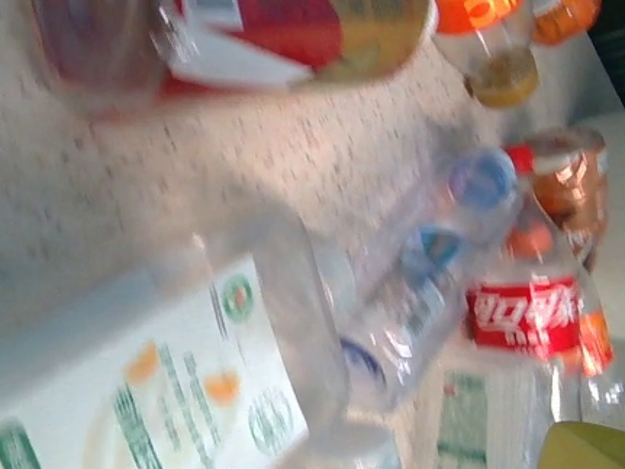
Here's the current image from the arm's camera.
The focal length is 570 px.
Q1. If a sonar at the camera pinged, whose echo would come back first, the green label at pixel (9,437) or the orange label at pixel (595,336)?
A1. The green label

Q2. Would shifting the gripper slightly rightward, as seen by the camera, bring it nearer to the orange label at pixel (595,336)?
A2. Yes

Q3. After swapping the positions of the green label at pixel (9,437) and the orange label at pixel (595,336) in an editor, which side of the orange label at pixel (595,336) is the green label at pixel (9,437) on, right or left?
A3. Right

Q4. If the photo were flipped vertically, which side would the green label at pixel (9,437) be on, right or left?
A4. Left

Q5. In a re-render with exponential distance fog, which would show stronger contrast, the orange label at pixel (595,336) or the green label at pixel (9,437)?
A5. The green label

